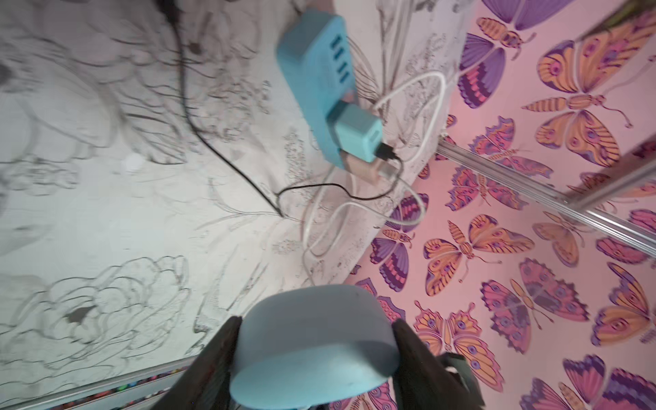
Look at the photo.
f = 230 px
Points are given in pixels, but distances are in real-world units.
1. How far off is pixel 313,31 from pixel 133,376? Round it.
0.35 m
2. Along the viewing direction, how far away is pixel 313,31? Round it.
0.16 m
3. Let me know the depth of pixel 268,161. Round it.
0.23 m
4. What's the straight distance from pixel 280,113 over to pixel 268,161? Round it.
0.04 m
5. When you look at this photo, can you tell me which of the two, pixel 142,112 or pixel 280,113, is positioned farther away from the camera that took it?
Pixel 280,113
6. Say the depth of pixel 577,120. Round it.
0.50 m
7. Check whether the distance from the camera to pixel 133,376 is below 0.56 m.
Yes
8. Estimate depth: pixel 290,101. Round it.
0.21 m
